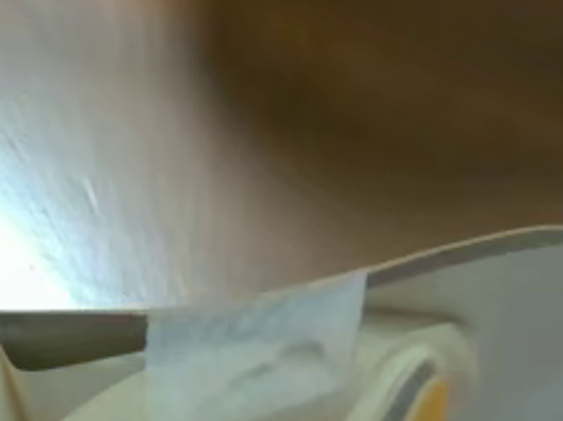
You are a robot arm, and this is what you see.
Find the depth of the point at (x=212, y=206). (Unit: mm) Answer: 168
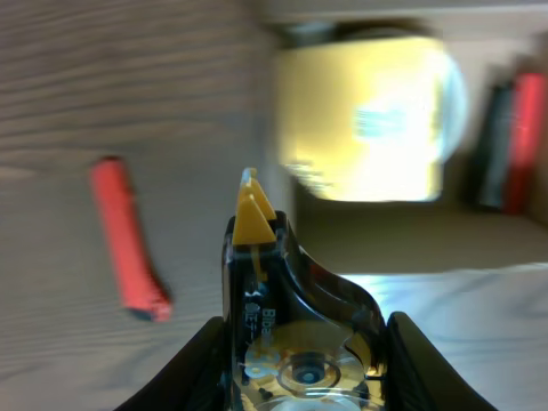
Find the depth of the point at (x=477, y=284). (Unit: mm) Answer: 318
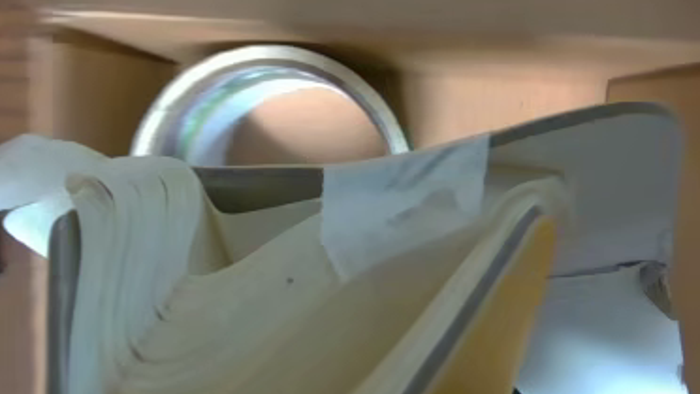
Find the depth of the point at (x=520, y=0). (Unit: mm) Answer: 163
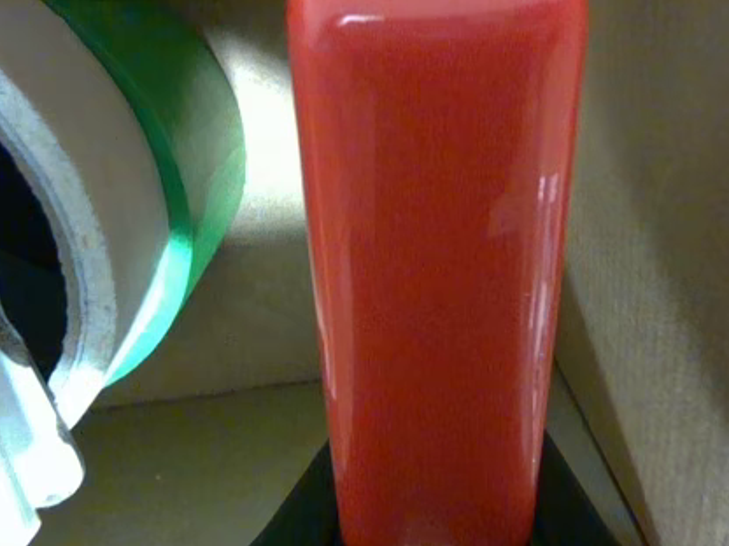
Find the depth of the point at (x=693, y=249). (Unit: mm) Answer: 75
